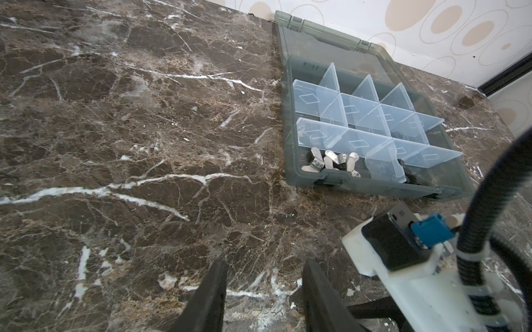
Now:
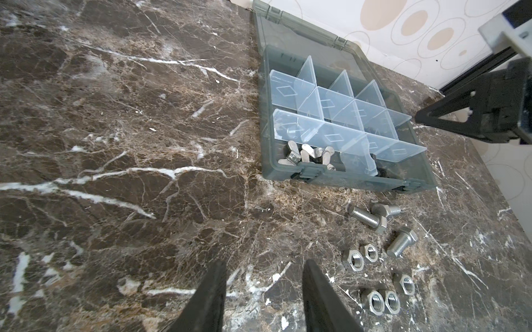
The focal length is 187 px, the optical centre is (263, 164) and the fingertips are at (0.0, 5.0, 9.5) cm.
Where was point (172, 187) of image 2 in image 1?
[203, 192]
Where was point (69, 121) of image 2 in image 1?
[118, 133]
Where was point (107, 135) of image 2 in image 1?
[149, 145]
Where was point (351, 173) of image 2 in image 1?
[377, 180]
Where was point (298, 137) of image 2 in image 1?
[321, 144]
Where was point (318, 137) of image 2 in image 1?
[341, 143]
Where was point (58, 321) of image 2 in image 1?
[111, 307]
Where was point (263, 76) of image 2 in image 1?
[286, 85]
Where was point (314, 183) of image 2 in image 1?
[338, 190]
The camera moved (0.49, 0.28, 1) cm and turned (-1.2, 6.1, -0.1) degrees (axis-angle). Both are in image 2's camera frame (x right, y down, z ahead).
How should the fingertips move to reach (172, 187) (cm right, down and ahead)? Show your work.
Match in image 1: (203, 192)
Lens distortion: small
Without the rotation = (203, 192) rotated by (1.2, -6.1, 0.1) degrees = (180, 189)
Parallax in x = 180 − 172 = 8 px, too small to triangulate
Estimated depth ≈ 20.4 cm
Right of the camera ≈ -9.9 cm
Down from the camera ≈ 2.3 cm
From the fingertips = (right, down, depth) − fingertips = (-9.9, 2.3, 20.4) − (0.0, 5.0, 9.5) = (-9.9, -2.7, 10.9) cm
If I closed now, would that point be between the fingertips? no
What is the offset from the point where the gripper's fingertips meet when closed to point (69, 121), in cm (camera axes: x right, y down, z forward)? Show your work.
Match in image 1: (118, 133)
Lens distortion: small, but non-square pixels can throw off triangulation
Estimated depth ≈ 19.3 cm
Right of the camera ≈ -20.2 cm
Down from the camera ≈ -4.3 cm
From the fingertips = (right, down, depth) − fingertips = (-20.2, -4.3, 19.3) − (0.0, 5.0, 9.5) = (-20.2, -9.3, 9.8) cm
If I closed now, would that point be between the fingertips? no
